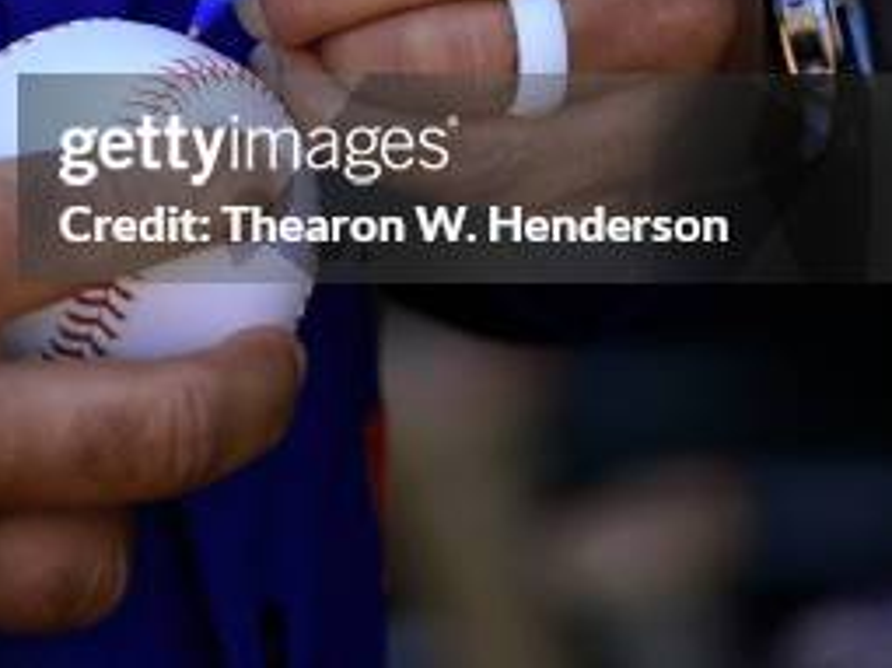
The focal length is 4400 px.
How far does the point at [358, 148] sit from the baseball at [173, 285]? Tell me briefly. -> The baseball at [173, 285] and the point at [358, 148] are 2.5 inches apart.
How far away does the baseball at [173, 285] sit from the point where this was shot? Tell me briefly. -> The baseball at [173, 285] is at a depth of 30.2 inches.
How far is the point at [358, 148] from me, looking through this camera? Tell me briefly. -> The distance between the lens and the point at [358, 148] is 32.0 inches.
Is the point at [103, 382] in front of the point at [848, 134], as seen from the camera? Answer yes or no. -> Yes
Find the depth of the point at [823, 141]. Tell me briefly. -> The point at [823, 141] sits 35.2 inches from the camera.
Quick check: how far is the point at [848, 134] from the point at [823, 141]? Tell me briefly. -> The distance from the point at [848, 134] to the point at [823, 141] is 0.2 inches.
